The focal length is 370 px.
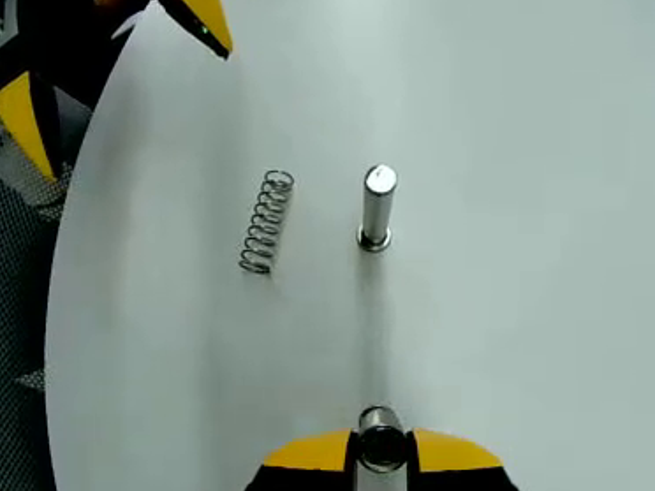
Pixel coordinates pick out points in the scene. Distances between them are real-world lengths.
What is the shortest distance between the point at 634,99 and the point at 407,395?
0.293 meters

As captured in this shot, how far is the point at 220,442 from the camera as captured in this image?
0.155 meters

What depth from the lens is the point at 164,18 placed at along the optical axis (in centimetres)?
27.4

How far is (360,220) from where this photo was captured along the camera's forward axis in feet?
0.614

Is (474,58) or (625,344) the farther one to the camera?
(474,58)

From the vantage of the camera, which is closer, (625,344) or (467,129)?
(625,344)

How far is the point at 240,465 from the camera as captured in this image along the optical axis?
15.0 centimetres

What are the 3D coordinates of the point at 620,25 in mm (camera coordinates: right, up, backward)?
(298, 243, -250)

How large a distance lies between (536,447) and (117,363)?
0.219 meters

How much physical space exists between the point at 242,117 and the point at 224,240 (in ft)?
0.267

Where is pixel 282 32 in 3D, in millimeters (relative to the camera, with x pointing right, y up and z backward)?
(-39, 159, -246)

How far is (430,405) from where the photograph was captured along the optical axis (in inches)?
6.04

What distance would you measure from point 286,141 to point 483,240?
0.122 meters

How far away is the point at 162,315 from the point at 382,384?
11.6cm

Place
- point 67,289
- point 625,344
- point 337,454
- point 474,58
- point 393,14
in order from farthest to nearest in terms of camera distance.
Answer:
1. point 393,14
2. point 474,58
3. point 67,289
4. point 625,344
5. point 337,454

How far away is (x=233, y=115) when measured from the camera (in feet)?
0.719

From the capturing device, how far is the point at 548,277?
0.169 metres

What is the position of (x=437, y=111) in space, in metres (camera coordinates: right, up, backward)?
(0.065, 0.082, -0.209)

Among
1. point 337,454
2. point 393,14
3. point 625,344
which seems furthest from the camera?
point 393,14

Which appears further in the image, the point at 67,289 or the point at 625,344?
the point at 67,289

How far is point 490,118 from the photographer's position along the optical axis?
0.675 feet

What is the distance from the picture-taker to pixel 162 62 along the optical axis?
0.248 meters

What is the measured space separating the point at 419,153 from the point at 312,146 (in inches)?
2.38
